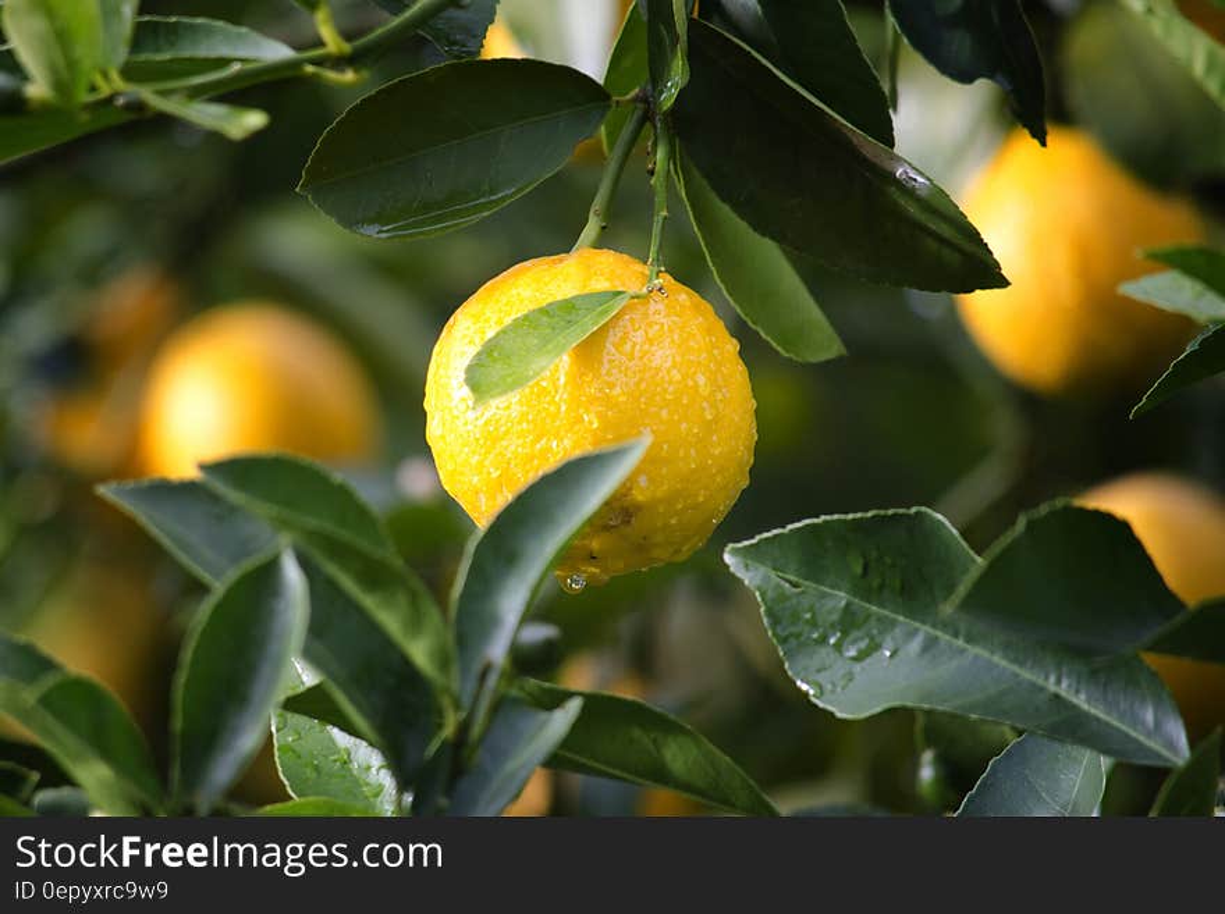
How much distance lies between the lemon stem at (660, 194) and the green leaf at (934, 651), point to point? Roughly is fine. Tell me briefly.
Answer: They're about 0.10m apart.
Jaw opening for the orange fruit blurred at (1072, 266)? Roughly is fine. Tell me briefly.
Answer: Roughly 0.07m.
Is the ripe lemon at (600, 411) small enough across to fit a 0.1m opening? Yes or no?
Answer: yes
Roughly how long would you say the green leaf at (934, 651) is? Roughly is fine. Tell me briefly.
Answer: About 0.09m.
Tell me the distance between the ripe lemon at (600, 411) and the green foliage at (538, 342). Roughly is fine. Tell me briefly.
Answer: Somewhere around 0.02m.
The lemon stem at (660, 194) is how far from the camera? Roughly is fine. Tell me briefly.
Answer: About 0.47m.
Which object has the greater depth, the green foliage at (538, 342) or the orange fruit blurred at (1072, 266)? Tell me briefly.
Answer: The orange fruit blurred is the farther one.
